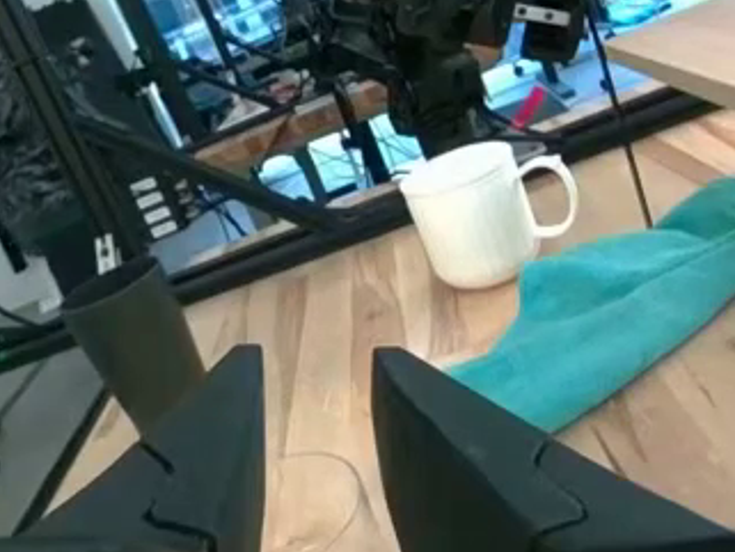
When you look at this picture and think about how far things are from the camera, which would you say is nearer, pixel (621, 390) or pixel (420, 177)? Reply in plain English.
Pixel (621, 390) and pixel (420, 177) differ in depth, and the closer of them is pixel (621, 390).
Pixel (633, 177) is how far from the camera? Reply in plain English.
The camera sees pixel (633, 177) at a depth of 66.0 centimetres.
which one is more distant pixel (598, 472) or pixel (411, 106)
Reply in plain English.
Of pixel (598, 472) and pixel (411, 106), the one farther from the camera is pixel (411, 106).
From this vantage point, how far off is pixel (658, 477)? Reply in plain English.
From the viewpoint of this photo, pixel (658, 477) is 35.4 centimetres away.
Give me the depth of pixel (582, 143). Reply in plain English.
From the viewpoint of this photo, pixel (582, 143) is 76.0 centimetres away.
